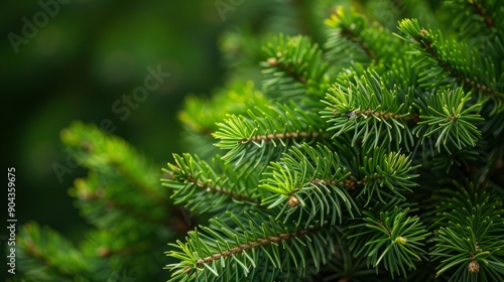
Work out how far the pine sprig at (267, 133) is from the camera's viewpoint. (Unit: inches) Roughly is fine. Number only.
21
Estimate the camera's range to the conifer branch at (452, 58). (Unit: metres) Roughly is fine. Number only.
0.51
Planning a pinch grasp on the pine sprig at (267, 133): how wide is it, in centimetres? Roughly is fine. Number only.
4
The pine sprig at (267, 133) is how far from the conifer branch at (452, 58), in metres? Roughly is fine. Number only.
0.13
